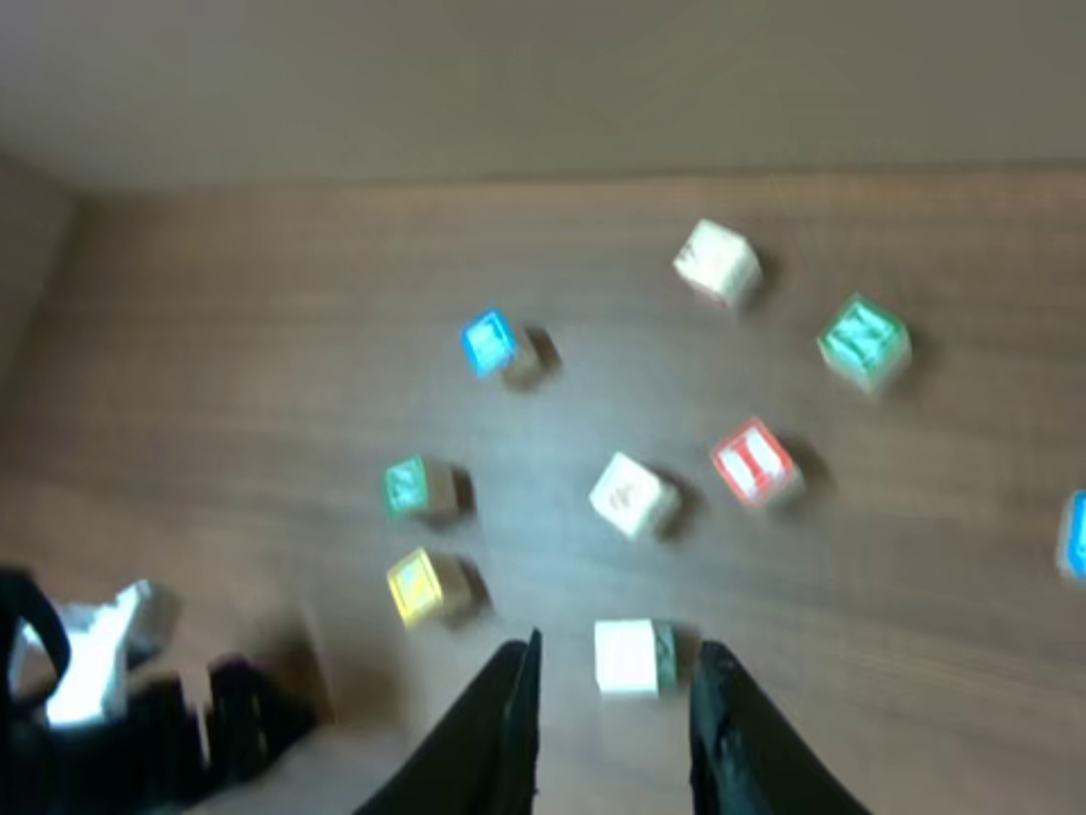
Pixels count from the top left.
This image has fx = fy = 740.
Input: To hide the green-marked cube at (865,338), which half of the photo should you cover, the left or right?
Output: right
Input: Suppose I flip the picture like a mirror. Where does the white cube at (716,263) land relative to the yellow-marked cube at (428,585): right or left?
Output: left
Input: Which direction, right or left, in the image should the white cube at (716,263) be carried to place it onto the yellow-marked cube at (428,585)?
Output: left
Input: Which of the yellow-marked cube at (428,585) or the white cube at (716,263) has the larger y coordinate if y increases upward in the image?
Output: the white cube
